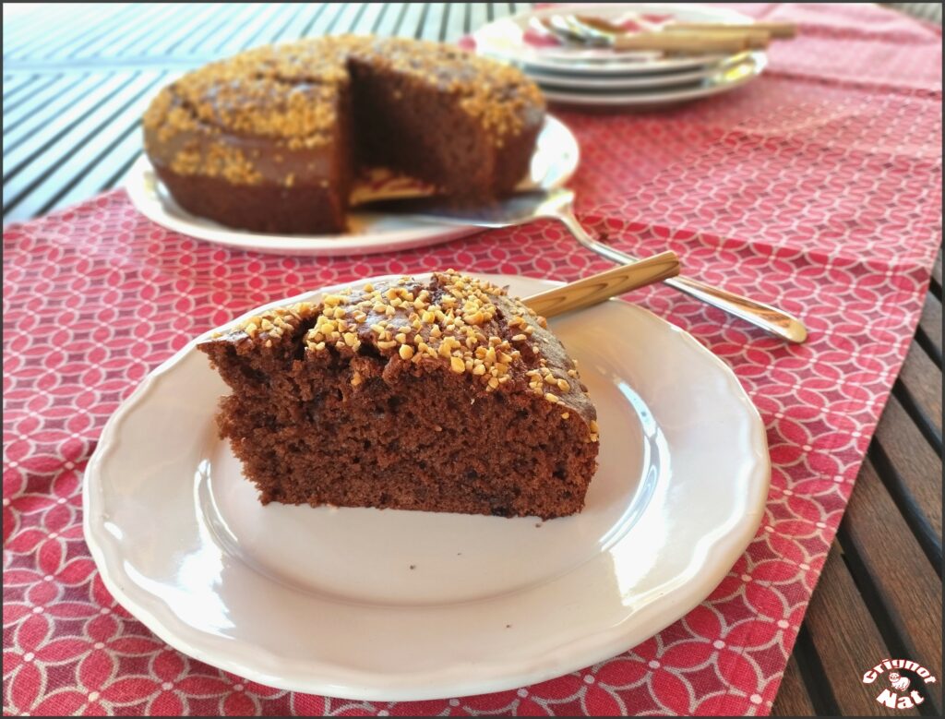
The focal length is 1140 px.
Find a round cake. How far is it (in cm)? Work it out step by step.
Position in the image: (337, 128)
Endpoints: (147, 146), (544, 109)
Size in pixels = √((544 − 147)² + (146 − 109)²) = 399 px
Physical size ≈ 19.5 cm
Distance from the camera = focal length × physical size / size in pixels = 1140 × 19.5 / 399 = 55.7 cm
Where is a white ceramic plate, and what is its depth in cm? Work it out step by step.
Position in the image: (458, 560)
Endpoints: (103, 574), (764, 494)
Size in pixels = √((764 − 103)² + (574 − 494)²) = 666 px
Physical size ≈ 20.0 cm
Distance from the camera = focal length × physical size / size in pixels = 1140 × 20.0 / 666 = 34.2 cm
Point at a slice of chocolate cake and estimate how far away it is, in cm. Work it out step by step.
Position in the image: (409, 401)
Endpoints: (222, 376), (596, 425)
Size in pixels = √((596 − 222)² + (425 − 376)²) = 377 px
Physical size ≈ 12.2 cm
Distance from the camera = focal length × physical size / size in pixels = 1140 × 12.2 / 377 = 36.9 cm
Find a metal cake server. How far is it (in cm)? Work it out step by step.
Position in the image: (564, 214)
Endpoints: (379, 203), (806, 331)
Size in pixels = √((806 − 379)² + (331 − 203)²) = 446 px
Physical size ≈ 20.3 cm
Distance from the camera = focal length × physical size / size in pixels = 1140 × 20.3 / 446 = 51.9 cm
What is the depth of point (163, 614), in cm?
31.6
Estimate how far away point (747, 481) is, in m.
0.342
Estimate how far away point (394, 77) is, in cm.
59.4
